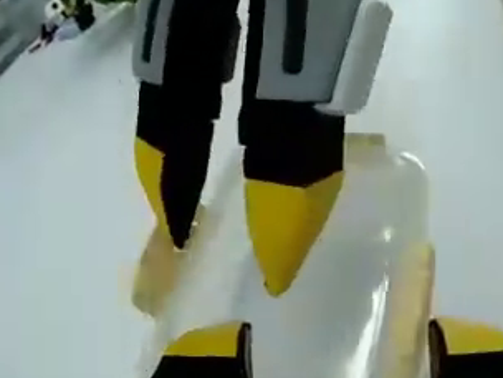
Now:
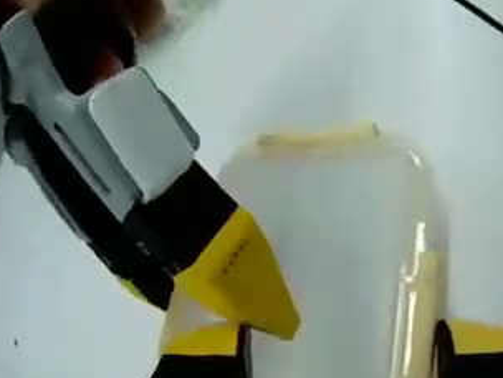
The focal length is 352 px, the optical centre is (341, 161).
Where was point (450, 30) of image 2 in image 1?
[446, 74]
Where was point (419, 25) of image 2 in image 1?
[418, 64]
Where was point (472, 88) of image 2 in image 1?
[458, 127]
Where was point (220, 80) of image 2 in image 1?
hidden
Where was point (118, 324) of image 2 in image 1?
[82, 286]
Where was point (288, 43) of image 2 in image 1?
hidden
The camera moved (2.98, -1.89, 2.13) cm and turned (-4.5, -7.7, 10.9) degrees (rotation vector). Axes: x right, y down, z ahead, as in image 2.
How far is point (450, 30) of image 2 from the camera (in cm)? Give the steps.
Same point in image 1: (446, 74)
Lens distortion: too large to triangulate
Depth by eye ~ 29.0 cm
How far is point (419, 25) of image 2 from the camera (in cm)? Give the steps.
Same point in image 1: (418, 64)
Lens distortion: too large to triangulate
Depth by eye ~ 30.6 cm
